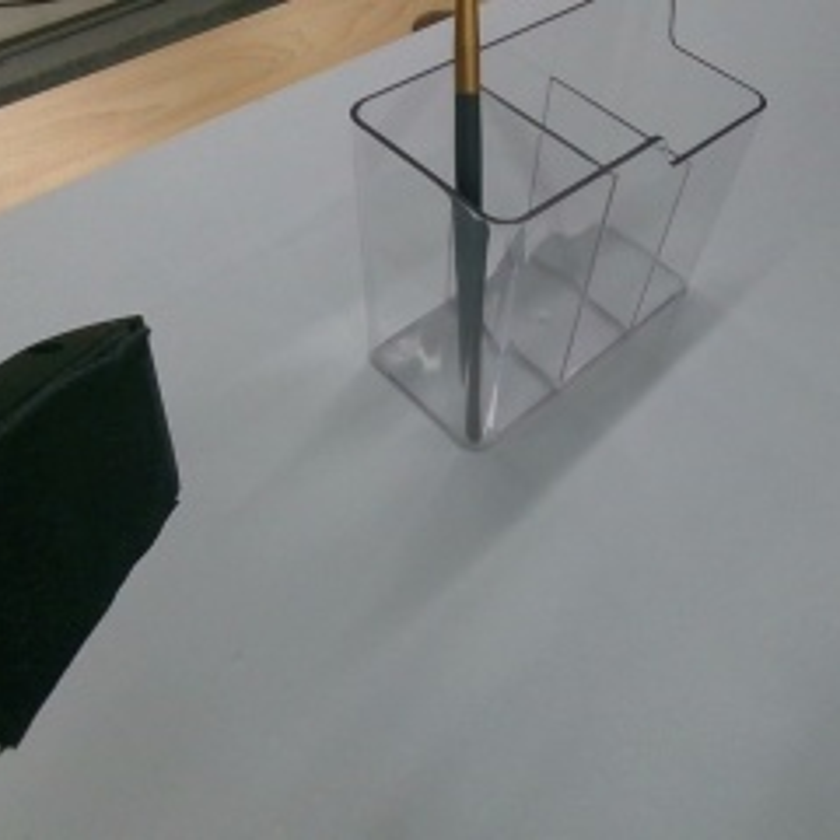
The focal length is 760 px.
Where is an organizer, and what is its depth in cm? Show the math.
Location: (617, 120)
Opposite edges: (369, 318), (699, 58)
Size in the image = √((699 - 369)² + (318 - 58)²) = 420 px
Real size ≈ 14.4 cm
Depth = focal length · real size / size in the image = 760 · 14.4 / 420 = 26.1 cm
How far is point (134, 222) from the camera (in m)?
0.311
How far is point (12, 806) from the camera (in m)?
0.188
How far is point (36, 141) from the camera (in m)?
0.365
